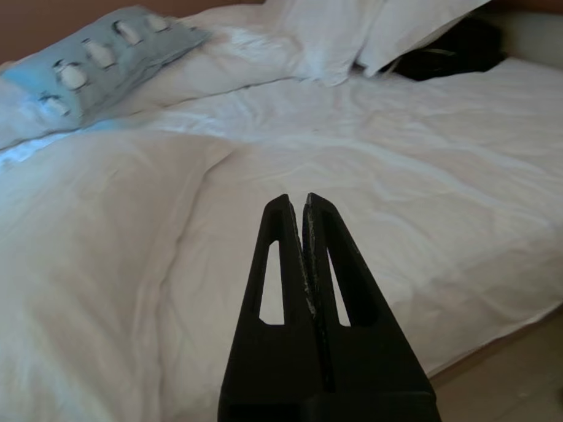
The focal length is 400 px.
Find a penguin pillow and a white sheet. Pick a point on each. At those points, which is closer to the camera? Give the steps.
Penguin pillow: pixel (81, 74), depth ≈ 116.4 cm
White sheet: pixel (488, 172), depth ≈ 81.6 cm
Comparison: 81.6 < 116.4
Closer: white sheet
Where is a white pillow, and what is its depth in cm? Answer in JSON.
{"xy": [414, 20], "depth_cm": 120.4}
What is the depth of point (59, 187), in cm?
61.9
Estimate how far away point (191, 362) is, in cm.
56.8
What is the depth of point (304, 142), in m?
1.030
